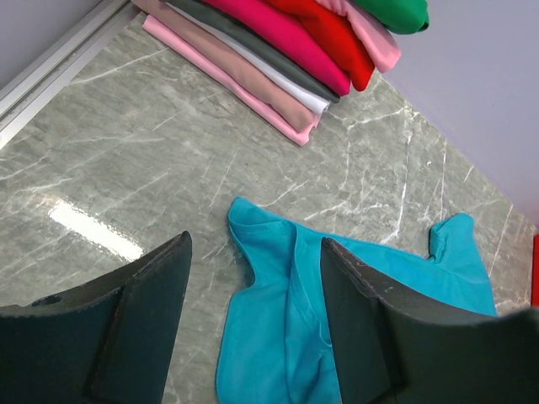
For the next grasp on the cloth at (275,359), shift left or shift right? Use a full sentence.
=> Horizontally, the cloth at (275,359) is offset from the gripper to the right.
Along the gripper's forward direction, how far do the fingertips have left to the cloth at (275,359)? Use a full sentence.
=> The cloth at (275,359) lies ahead of the gripper tips, along the gripper axis, by 0.8 inches.
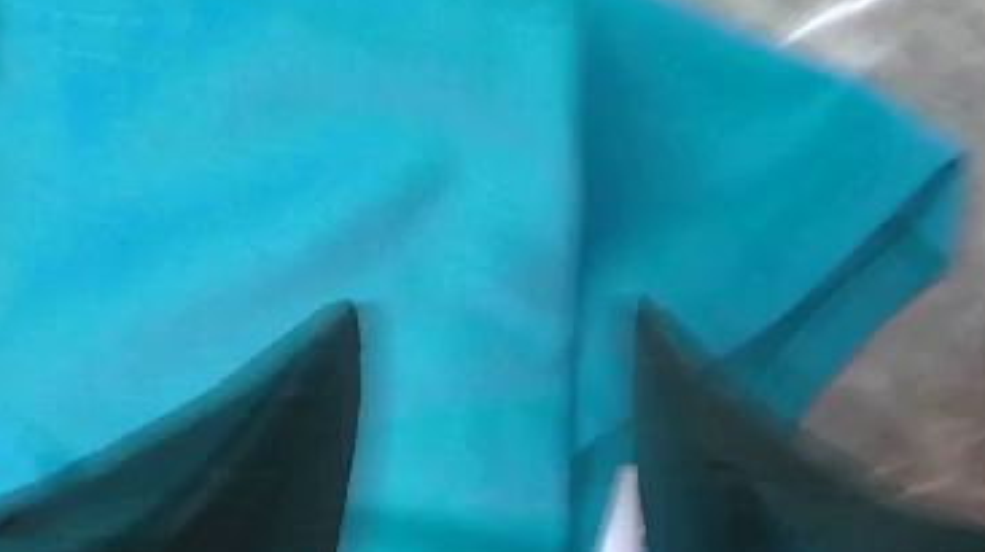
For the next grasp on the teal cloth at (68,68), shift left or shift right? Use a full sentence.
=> Horizontally, the teal cloth at (68,68) is offset from the gripper to the left.
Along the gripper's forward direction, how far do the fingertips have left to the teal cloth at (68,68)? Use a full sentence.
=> The teal cloth at (68,68) lies ahead of the gripper tips, along the gripper axis, by 2.5 inches.
